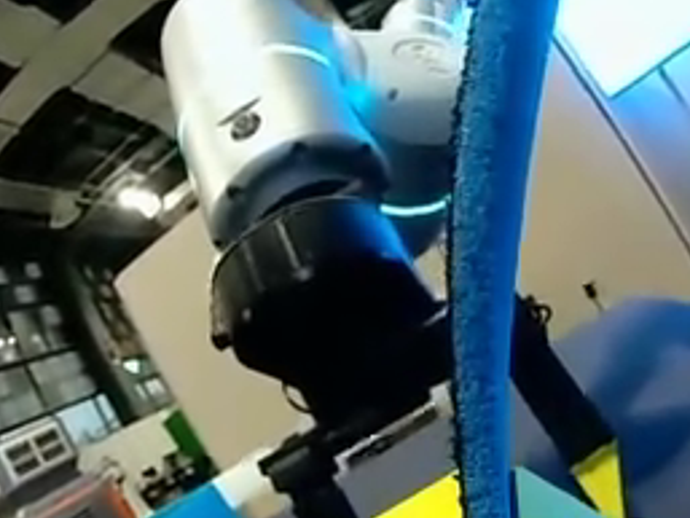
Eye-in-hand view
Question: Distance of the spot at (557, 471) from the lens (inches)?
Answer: 17.7

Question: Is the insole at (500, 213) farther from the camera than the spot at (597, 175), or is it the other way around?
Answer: spot at (597, 175)

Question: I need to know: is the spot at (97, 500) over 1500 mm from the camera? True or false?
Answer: true

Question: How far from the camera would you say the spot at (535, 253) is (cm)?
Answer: 198.6

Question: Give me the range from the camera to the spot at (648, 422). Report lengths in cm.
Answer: 41.3

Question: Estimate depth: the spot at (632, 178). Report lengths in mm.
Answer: 1867

